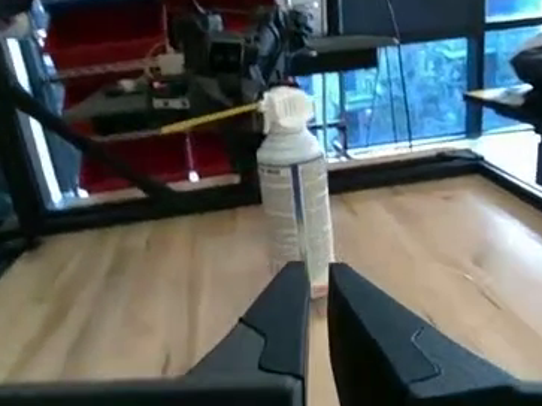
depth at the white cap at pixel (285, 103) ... 445mm
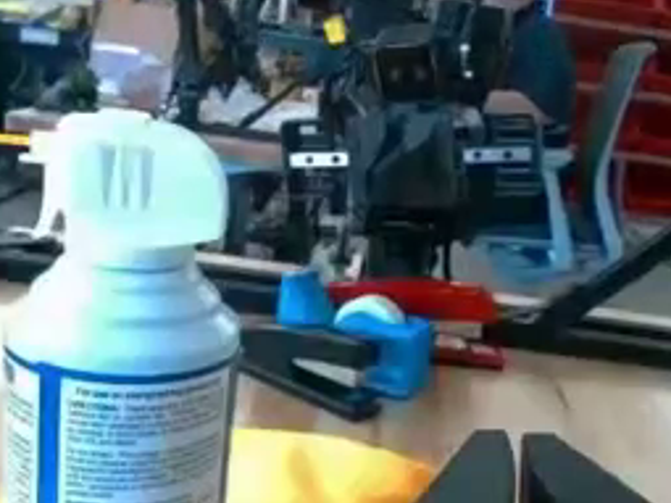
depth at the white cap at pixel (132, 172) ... 236mm
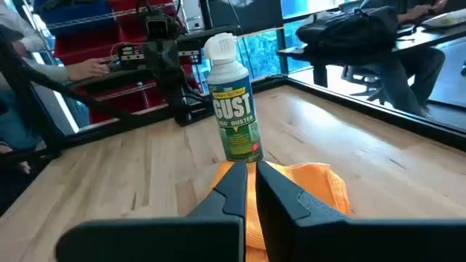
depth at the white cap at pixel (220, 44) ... 338mm
